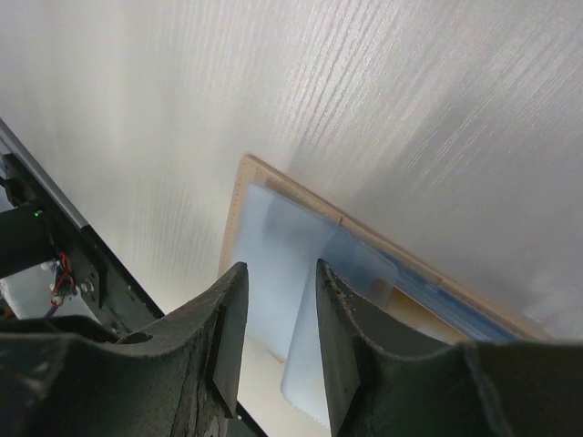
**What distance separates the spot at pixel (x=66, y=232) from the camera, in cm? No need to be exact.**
34 centimeters

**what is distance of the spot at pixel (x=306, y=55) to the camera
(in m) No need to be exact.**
0.13 meters

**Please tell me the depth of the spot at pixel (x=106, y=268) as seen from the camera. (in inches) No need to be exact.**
13 inches

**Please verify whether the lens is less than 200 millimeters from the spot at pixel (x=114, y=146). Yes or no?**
No

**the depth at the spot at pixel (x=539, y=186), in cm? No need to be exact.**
10 centimeters

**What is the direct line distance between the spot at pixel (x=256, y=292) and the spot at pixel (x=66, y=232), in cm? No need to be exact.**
25 centimeters

